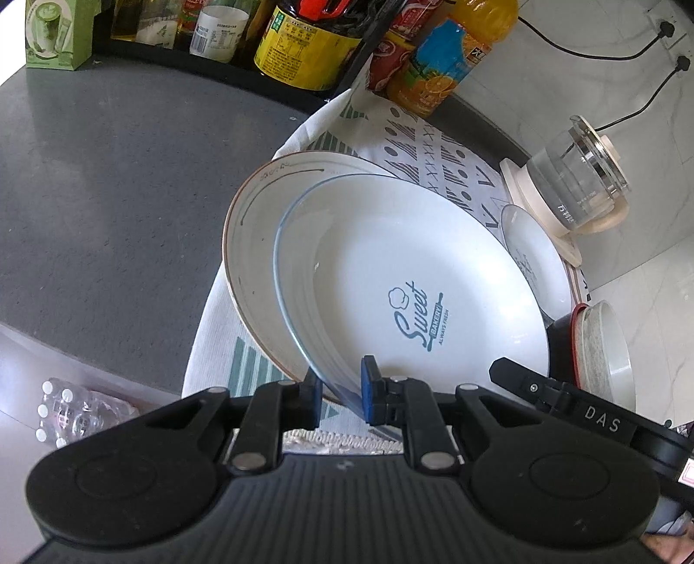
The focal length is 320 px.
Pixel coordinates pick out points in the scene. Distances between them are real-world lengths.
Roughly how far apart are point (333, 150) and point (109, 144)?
218mm

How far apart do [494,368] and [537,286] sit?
287 mm

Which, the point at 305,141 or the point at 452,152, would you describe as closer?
the point at 305,141

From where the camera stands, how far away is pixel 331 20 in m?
0.230

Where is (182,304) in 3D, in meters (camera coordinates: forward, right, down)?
(0.189, -0.103, 0.009)

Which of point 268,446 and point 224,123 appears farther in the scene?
point 224,123

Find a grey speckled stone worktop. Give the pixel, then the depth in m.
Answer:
(108, 182), 0.189 m

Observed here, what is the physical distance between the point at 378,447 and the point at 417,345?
0.080 m

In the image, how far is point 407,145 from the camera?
0.384 meters

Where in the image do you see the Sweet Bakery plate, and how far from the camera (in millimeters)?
(412, 277), 229 millimeters

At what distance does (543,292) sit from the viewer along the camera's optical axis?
408 mm

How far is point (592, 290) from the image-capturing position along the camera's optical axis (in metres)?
0.980

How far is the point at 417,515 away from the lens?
4.4cm

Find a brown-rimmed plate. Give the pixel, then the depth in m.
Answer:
(247, 242), 0.190 m

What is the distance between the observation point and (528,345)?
0.211 metres

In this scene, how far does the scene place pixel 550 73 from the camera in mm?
382

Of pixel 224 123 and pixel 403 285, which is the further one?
pixel 224 123

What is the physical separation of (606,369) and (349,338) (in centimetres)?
23.2

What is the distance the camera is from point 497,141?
51.4 cm

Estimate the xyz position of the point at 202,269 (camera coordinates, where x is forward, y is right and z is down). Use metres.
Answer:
(0.204, -0.096, -0.014)
